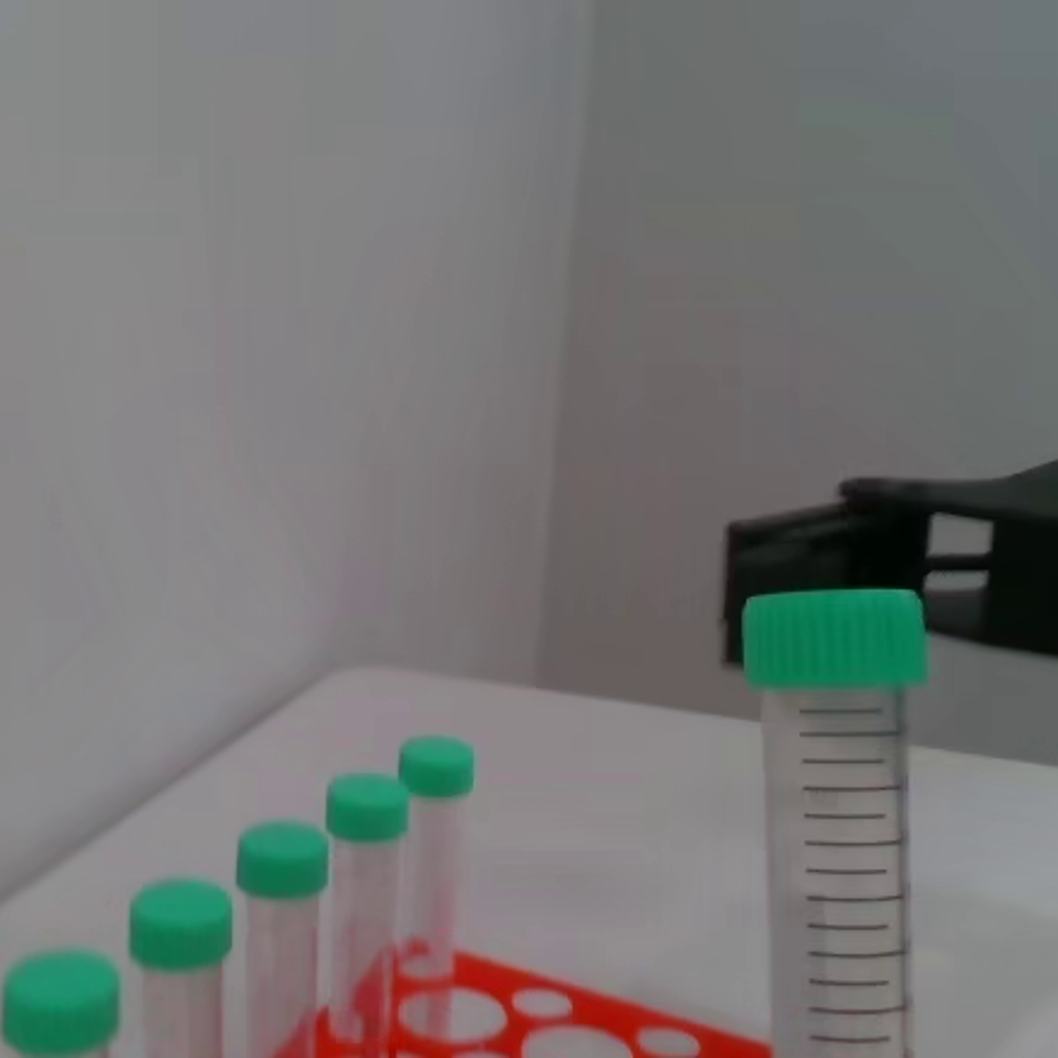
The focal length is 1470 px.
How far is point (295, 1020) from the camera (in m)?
0.34
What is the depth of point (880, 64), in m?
1.04
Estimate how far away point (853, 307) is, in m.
1.09
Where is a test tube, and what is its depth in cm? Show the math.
Location: (64, 991)
Edge pixels: (6, 1037), (112, 1037)
Size in pixels = 112 - 6 = 106 px
True size ≈ 1.8 cm
Depth = focal length * true size / size in pixels = 1470 * 1.8 / 106 = 25.0 cm
